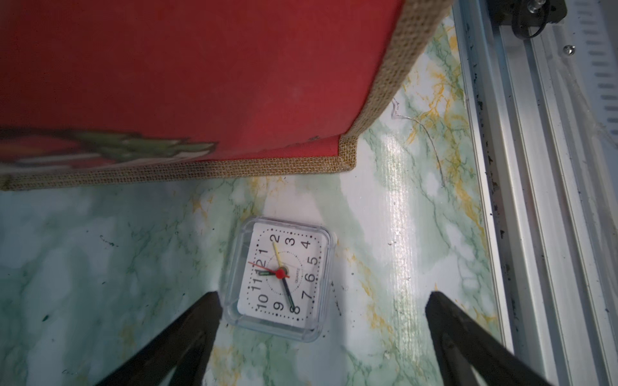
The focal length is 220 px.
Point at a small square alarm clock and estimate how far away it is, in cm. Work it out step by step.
Pixel: (277, 287)
Edge pixels: (230, 270), (327, 286)
Size in the image = √((327 − 230)² + (286 − 270)²) = 98 px
Real size ≈ 5.9 cm
Depth = focal length × real size / size in the image = 220 × 5.9 / 98 = 13.2 cm
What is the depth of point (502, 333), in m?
0.155
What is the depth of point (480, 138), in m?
0.184
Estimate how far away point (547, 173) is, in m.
0.181
